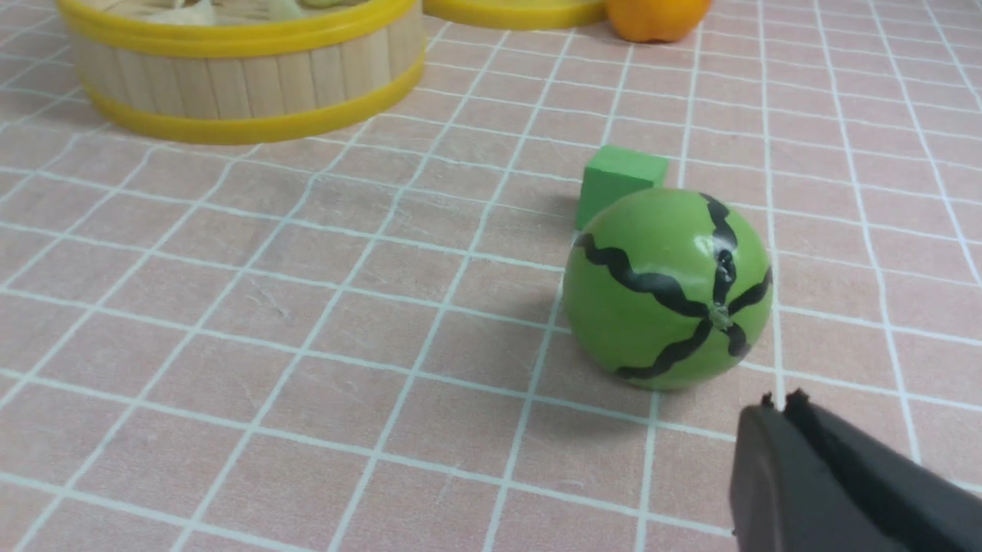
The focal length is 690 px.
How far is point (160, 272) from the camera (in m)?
0.333
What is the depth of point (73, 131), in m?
0.428
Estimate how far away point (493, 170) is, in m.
0.400
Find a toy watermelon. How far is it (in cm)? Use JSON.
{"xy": [666, 284], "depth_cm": 23.2}
